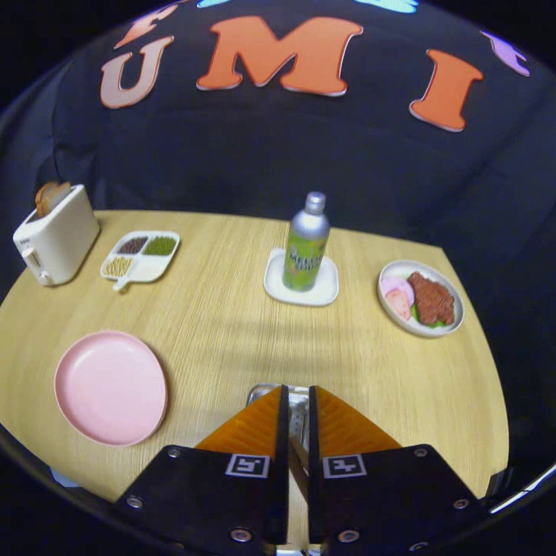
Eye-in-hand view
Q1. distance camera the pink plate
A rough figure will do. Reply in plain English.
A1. Depth: 10in.

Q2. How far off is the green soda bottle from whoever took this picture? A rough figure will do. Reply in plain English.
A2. It's 13in away.

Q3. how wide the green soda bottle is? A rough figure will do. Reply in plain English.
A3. Close to 2in.

